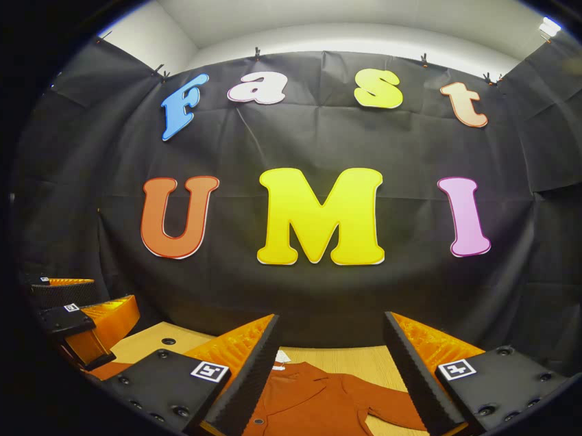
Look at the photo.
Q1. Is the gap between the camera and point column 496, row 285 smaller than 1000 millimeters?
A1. Yes

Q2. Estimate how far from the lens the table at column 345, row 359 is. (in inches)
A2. I'd say 20.4 inches.

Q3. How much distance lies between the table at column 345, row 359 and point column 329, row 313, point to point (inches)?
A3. Just about 7.2 inches.

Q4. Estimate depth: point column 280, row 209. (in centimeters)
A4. About 62.5 centimeters.

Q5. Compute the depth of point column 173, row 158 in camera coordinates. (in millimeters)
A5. 699 millimeters.

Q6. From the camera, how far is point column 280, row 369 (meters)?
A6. I'd estimate 0.477 meters.

